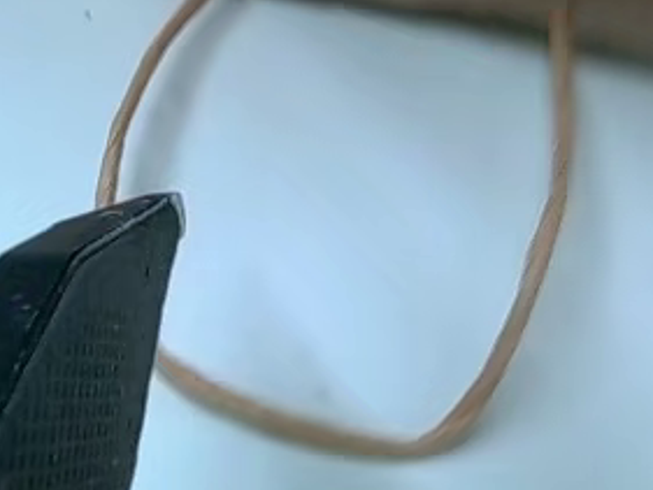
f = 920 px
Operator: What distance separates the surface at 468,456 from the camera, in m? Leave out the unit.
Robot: 0.149
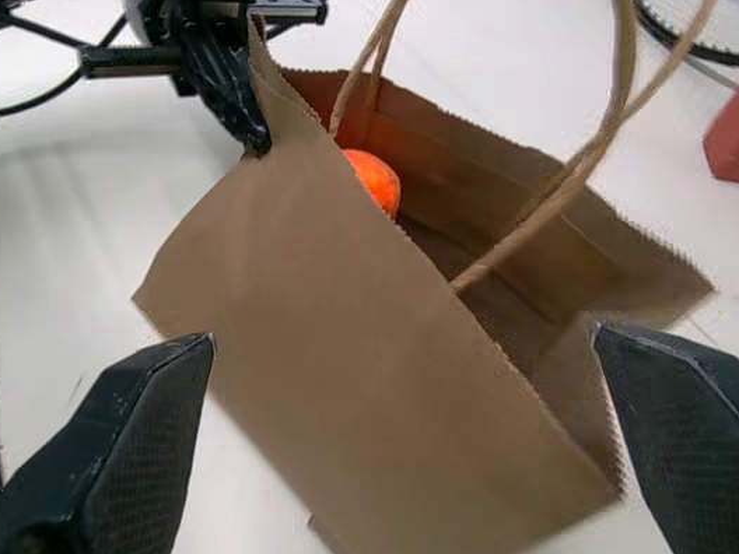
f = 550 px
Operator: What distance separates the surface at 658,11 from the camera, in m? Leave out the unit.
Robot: 0.526
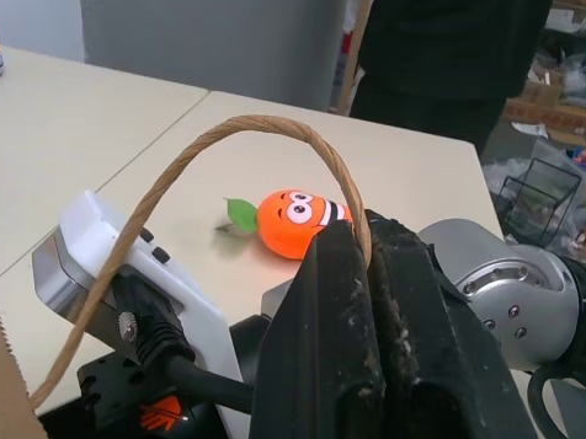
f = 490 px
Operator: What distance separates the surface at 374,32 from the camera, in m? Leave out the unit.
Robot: 0.886
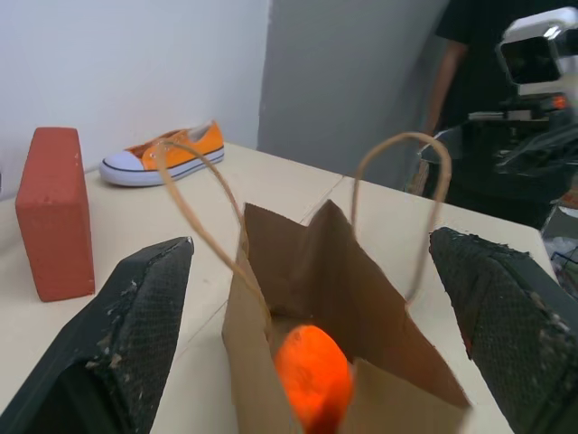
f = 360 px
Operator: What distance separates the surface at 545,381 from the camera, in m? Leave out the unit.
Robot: 0.062
